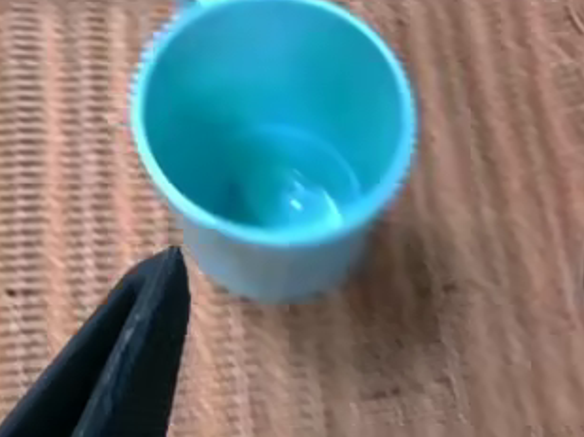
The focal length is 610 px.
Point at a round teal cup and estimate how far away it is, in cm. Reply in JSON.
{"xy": [271, 95], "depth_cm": 21.6}
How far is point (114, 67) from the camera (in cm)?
28.1
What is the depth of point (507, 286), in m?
0.27
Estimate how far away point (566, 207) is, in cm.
28.2
